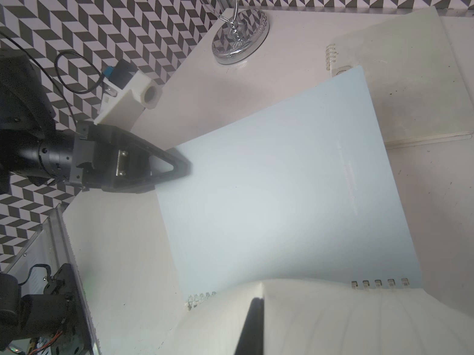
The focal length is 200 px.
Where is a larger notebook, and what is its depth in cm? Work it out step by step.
Location: (284, 205)
Endpoints: (168, 240), (392, 175)
Apparent size = √((392 − 168)² + (240 − 175)²) = 233 px
True size ≈ 26.1 cm
Distance from the camera = focal length × true size / apparent size = 200 × 26.1 / 233 = 22.4 cm
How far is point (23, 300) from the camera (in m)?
0.322
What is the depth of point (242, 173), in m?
0.229
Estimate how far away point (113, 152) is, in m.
0.227
